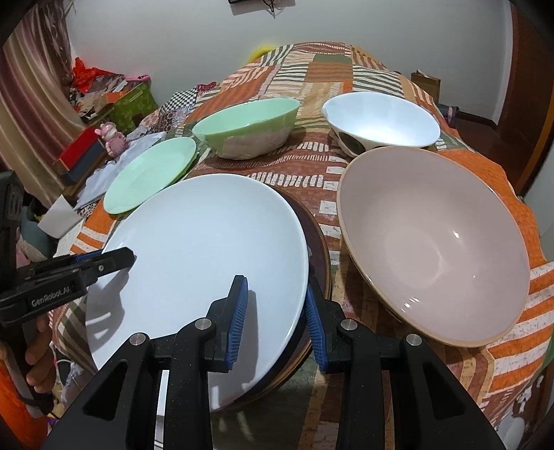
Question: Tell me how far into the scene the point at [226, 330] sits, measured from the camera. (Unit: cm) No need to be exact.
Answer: 7 centimetres

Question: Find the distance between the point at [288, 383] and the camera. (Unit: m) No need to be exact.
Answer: 0.10 metres

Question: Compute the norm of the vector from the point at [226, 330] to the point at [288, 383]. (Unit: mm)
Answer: 59 millimetres

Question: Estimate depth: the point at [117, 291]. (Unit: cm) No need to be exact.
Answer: 15 centimetres

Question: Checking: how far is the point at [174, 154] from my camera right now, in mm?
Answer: 336 millimetres

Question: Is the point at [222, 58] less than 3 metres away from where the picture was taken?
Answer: Yes

